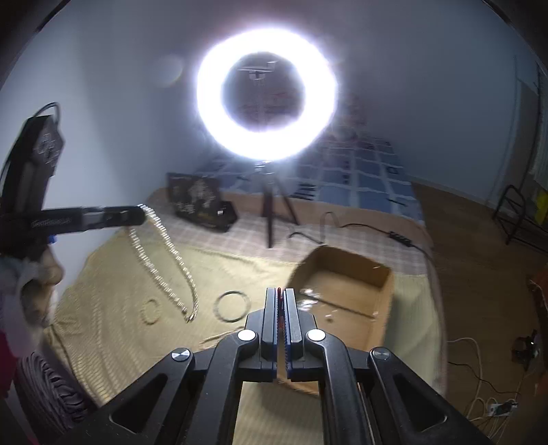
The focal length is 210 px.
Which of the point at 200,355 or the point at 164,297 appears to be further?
the point at 164,297

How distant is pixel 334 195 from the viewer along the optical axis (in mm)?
705

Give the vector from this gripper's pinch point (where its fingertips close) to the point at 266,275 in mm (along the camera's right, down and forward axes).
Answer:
(-20, 43, 319)

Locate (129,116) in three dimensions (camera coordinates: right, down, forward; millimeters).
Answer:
(-517, -430, 518)

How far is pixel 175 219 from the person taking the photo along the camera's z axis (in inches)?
24.55

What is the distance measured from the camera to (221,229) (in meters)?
0.572

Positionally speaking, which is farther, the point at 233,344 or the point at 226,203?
the point at 226,203

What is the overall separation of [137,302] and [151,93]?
0.745 metres

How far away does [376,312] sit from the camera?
0.351 metres

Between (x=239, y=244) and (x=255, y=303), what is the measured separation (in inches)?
7.01

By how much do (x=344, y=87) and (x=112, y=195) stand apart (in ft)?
5.155

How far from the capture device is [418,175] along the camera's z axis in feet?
4.671

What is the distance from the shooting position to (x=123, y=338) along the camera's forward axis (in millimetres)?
329

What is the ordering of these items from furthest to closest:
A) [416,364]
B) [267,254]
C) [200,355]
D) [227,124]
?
[267,254]
[227,124]
[416,364]
[200,355]

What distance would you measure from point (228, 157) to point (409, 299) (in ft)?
3.404

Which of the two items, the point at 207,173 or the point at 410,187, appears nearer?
the point at 410,187

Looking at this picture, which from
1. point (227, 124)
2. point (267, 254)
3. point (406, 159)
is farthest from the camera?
point (406, 159)

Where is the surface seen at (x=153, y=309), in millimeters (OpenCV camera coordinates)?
(-268, 157, 388)

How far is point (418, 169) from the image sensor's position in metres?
1.392

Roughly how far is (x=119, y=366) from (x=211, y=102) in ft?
1.891

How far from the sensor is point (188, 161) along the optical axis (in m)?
0.904

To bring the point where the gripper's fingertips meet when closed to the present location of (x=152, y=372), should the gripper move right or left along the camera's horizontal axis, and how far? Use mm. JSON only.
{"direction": "left", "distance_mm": 43}

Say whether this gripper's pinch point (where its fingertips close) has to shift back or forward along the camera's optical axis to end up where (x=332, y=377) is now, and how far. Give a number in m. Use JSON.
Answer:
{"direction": "back", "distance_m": 0.074}

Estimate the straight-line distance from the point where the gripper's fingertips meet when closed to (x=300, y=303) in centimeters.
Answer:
27.6

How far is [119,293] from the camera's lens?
412mm

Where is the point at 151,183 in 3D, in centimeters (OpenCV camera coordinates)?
(-50.1, -21.9, 72.4)

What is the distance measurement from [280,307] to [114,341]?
45.0 centimetres
